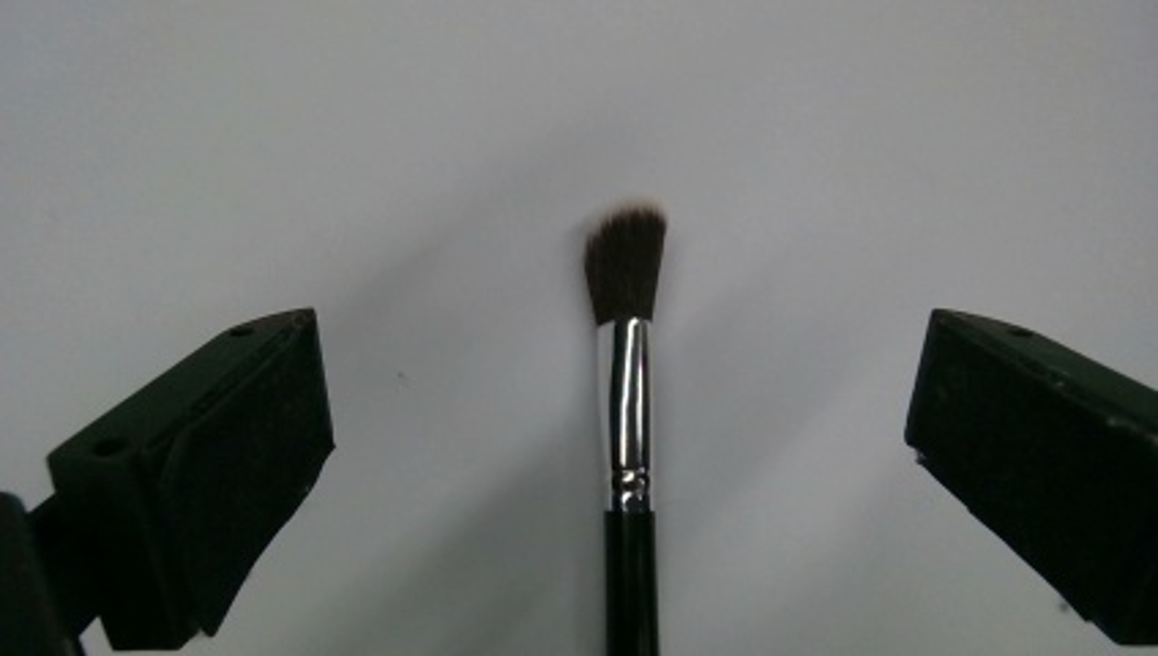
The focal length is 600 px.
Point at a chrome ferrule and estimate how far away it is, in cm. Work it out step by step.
Location: (624, 362)
Endpoints: (623, 321), (627, 512)
Size in pixels = sqrt((627 - 623)**2 + (512 - 321)**2) = 191 px
True size ~ 4.7 cm
Distance from the camera = focal length * true size / size in pixels = 600 * 4.7 / 191 = 14.8 cm
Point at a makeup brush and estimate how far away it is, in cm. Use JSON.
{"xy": [624, 244], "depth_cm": 15.3}
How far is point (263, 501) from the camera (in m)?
0.075
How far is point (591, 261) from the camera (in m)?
0.160
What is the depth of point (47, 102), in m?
0.170
